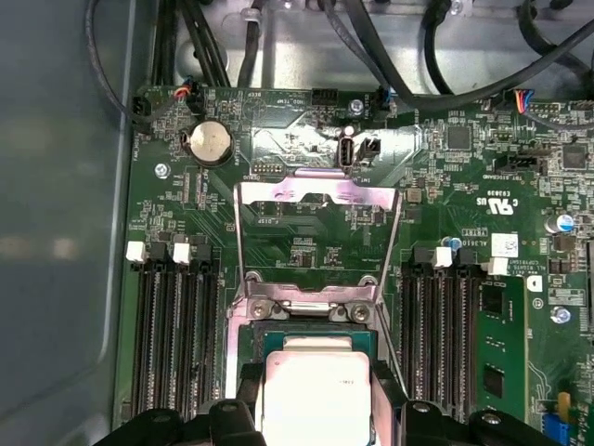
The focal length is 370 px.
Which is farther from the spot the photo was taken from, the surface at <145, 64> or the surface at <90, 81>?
the surface at <145, 64>
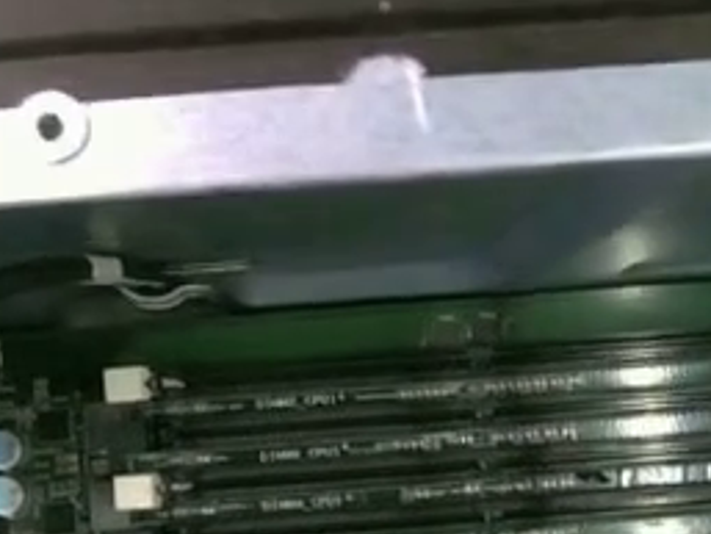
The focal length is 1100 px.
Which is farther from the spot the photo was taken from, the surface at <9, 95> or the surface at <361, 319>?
the surface at <361, 319>
